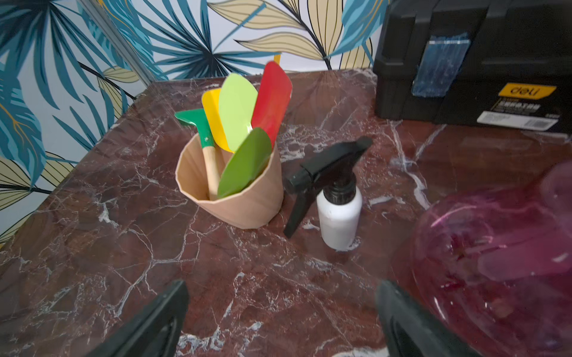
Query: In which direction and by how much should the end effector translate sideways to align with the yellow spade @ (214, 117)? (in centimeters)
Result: left: 10.0 cm
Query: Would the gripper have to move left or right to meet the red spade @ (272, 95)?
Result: left
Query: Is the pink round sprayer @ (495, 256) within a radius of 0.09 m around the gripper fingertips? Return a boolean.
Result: false
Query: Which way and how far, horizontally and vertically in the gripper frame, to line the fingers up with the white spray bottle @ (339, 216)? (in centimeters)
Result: right: 5.8 cm and down: 3.8 cm
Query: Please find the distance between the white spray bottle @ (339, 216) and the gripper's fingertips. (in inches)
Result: 4.9 in
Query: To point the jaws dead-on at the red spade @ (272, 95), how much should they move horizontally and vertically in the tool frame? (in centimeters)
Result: left: 1.2 cm and up: 6.1 cm
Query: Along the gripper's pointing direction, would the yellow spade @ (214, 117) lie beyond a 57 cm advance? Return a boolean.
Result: false
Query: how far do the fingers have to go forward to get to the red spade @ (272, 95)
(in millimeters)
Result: 184 mm
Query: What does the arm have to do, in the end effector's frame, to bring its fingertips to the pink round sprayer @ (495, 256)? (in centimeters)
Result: right: 16.7 cm, down: 3.6 cm and forward: 5.3 cm
